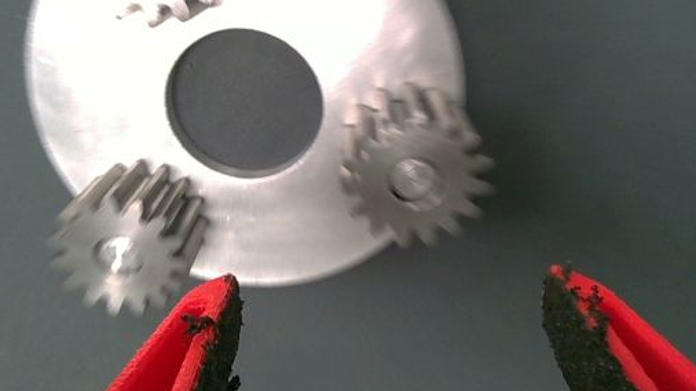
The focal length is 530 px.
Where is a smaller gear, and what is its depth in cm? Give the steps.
Position in the image: (411, 167)
Opposite edges: (378, 104), (444, 229)
Size in the image = √((444 − 378)² + (229 − 104)²) = 141 px
Physical size ≈ 4.2 cm
Depth = focal length × physical size / size in the image = 530 × 4.2 / 141 = 15.8 cm
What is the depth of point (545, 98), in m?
0.174
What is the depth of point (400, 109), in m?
0.151
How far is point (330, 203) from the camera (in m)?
0.182
